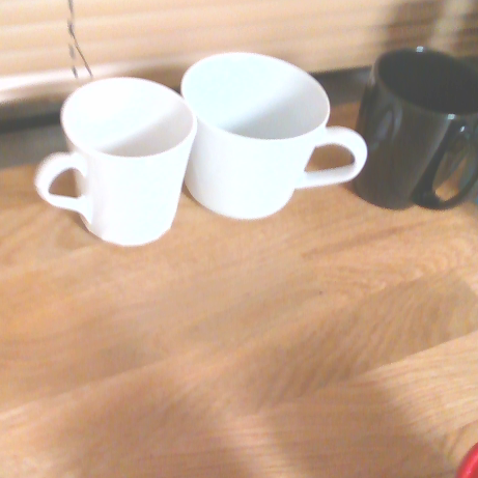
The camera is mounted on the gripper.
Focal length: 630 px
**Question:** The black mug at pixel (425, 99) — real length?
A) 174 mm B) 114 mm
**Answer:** B

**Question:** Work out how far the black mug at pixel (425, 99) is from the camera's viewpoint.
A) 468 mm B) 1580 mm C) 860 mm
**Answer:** A

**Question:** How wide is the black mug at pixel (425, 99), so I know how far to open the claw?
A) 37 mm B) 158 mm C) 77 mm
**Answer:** C

